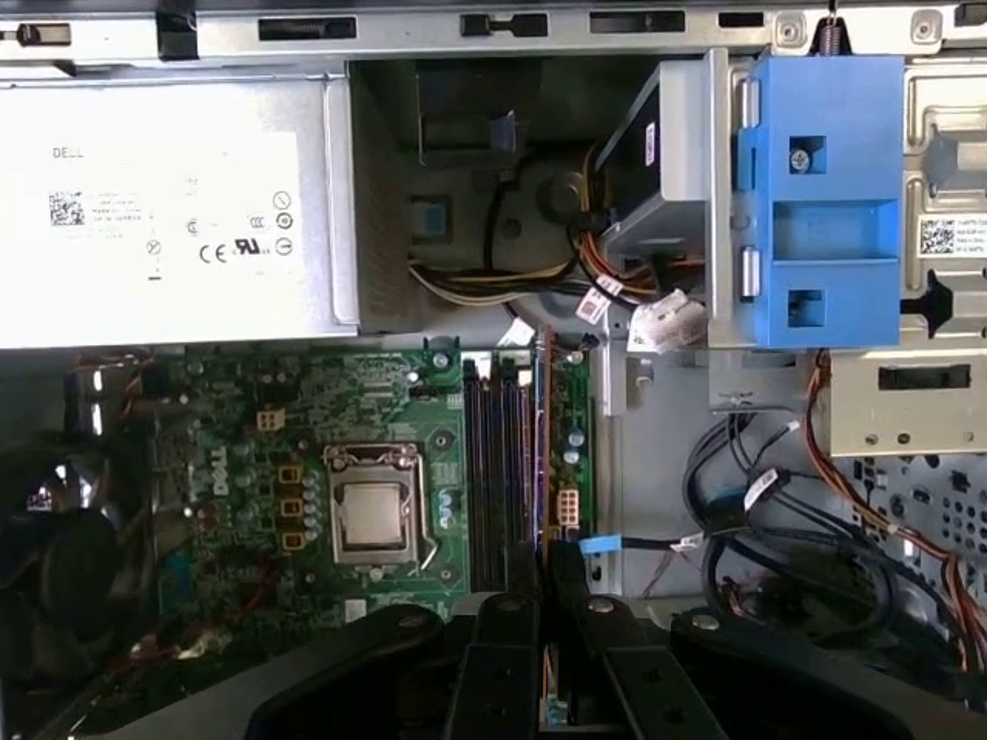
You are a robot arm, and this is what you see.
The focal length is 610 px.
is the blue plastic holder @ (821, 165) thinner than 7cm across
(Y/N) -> Y
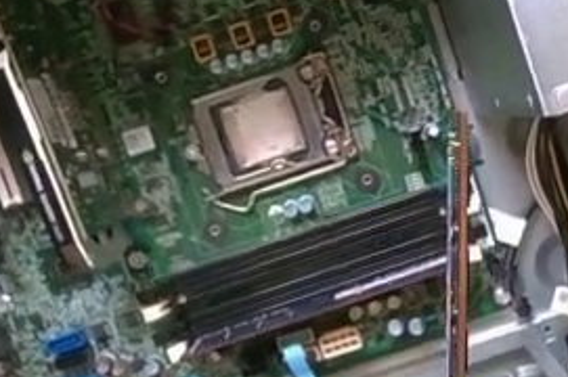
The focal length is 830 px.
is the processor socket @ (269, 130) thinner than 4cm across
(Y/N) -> N
